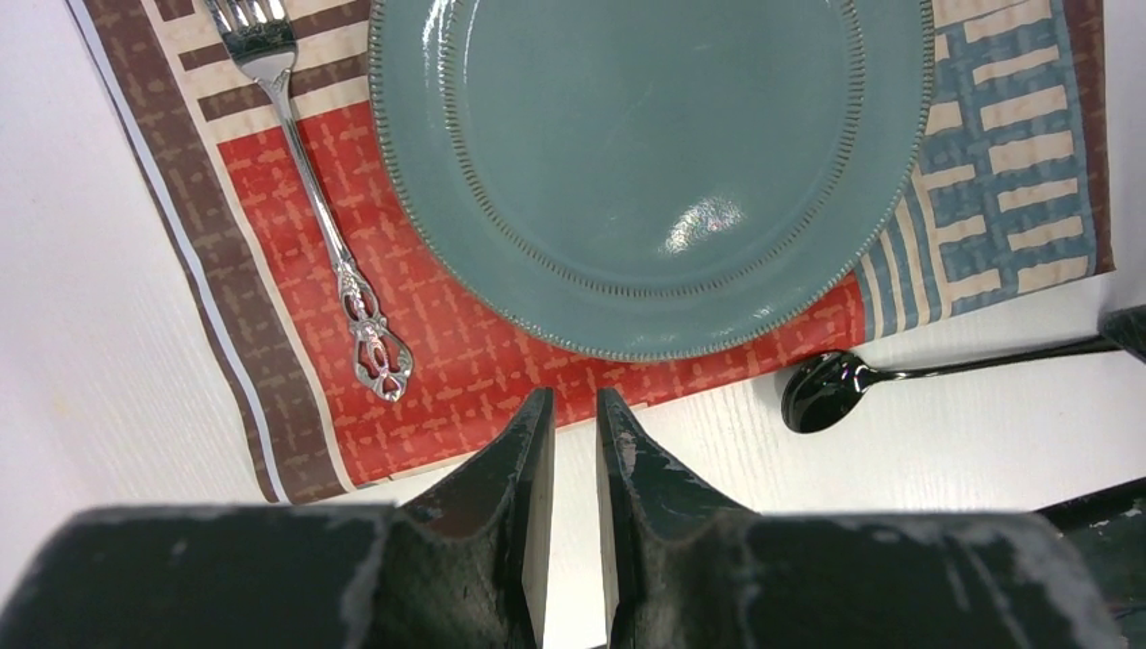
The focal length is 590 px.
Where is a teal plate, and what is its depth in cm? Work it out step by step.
Position in the image: (650, 149)
Endpoints: (392, 180), (906, 180)
Apparent size = 906 - 392 = 514 px
Actual size: about 20.8 cm
Depth = focal length * actual size / apparent size = 590 * 20.8 / 514 = 23.9 cm
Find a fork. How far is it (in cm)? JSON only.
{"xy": [268, 39], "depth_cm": 22.5}
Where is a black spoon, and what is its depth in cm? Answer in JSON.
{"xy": [829, 384], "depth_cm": 26.9}
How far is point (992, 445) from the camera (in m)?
0.301
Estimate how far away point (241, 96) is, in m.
0.231
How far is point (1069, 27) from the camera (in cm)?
24.2
